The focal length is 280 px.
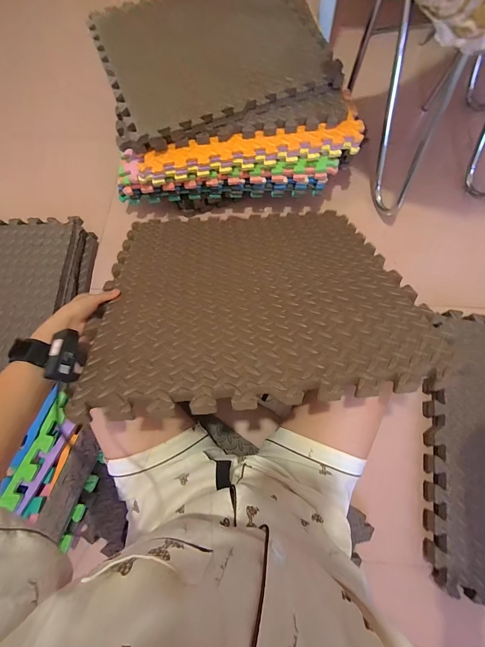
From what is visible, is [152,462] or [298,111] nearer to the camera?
[152,462]

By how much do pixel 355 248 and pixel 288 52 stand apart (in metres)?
0.646

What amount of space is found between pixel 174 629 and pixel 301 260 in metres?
0.606

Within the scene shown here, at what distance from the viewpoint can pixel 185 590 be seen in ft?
0.685

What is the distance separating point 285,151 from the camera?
0.768m

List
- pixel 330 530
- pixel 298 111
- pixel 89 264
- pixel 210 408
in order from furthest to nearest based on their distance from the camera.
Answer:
pixel 89 264 > pixel 298 111 > pixel 330 530 > pixel 210 408

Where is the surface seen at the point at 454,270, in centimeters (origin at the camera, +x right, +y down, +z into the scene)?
(60.7, -15.3, 79.3)

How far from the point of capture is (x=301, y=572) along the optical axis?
0.233 metres

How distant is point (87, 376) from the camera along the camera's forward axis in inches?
15.91

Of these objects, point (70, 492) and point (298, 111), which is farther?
point (298, 111)

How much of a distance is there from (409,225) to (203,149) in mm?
676

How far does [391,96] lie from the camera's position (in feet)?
2.466

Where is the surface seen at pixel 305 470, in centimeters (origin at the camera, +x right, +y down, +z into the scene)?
(11.2, 26.1, 49.0)

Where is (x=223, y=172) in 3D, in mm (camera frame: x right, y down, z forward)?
(-53, -423, 774)

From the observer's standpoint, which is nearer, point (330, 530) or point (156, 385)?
point (156, 385)

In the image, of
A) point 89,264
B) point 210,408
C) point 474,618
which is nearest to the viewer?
point 210,408

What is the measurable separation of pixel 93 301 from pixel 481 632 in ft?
3.302

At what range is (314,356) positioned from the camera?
1.396ft

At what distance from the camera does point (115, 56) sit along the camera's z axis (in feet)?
2.873

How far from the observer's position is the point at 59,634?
0.184 m

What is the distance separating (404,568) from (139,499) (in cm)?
62.1

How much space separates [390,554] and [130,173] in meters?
1.185

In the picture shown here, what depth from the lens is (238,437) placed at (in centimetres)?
67.8
